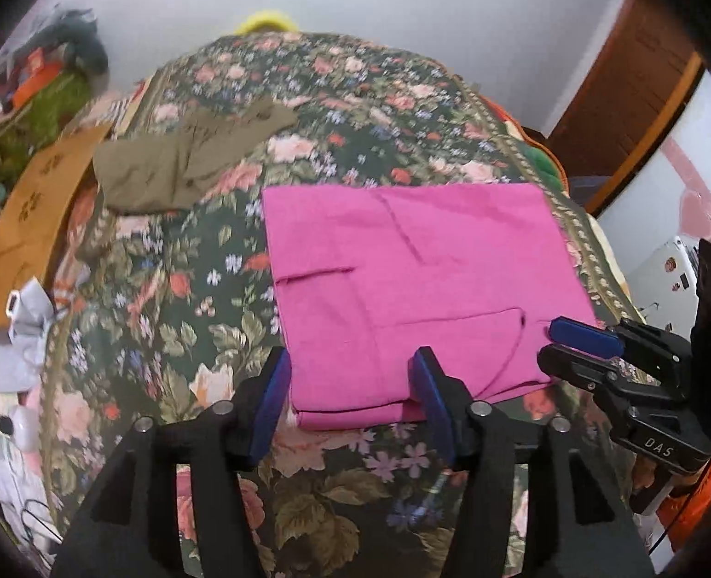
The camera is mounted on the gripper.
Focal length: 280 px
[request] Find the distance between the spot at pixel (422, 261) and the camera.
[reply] Roughly 18.8 centimeters
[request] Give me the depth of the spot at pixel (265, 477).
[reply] Roughly 10.3 centimeters
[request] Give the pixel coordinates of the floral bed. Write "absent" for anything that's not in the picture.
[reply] (176, 308)
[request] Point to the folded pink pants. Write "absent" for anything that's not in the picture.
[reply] (410, 280)
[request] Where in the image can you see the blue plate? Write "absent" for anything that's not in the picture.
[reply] absent
